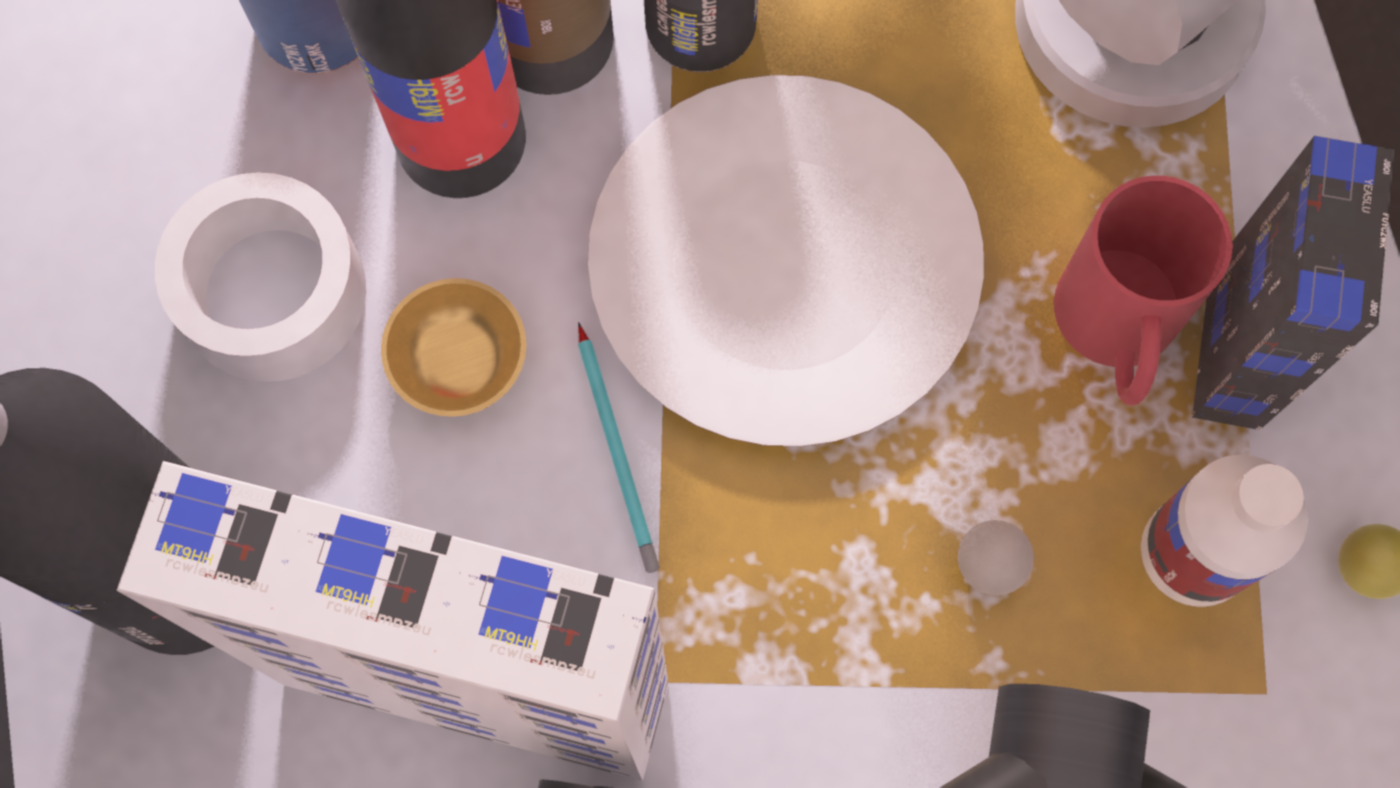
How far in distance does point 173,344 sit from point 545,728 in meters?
0.367

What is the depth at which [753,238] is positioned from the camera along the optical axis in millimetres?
1013

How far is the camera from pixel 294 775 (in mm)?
932

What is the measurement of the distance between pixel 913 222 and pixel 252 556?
1.540 ft

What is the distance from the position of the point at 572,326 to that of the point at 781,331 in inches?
4.63

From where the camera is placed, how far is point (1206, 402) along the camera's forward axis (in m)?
0.957

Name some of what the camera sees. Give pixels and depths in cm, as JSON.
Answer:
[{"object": "bottle", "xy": [1225, 530], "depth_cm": 85.8}, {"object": "bowl", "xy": [453, 347], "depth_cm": 99.5}]

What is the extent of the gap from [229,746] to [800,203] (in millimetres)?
432

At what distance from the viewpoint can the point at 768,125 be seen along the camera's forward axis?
1.025m

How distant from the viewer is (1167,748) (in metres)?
0.935

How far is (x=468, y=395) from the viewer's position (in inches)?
38.79

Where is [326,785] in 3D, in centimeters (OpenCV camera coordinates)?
(-19.5, 20.5, 93.0)

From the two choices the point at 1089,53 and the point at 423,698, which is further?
the point at 1089,53

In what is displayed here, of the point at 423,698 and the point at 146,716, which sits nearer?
the point at 423,698

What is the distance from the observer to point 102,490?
72.5 cm

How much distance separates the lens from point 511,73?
95.6 centimetres

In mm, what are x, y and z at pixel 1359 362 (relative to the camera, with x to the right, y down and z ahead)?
(369, -18, 995)

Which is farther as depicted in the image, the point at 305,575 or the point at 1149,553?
the point at 1149,553
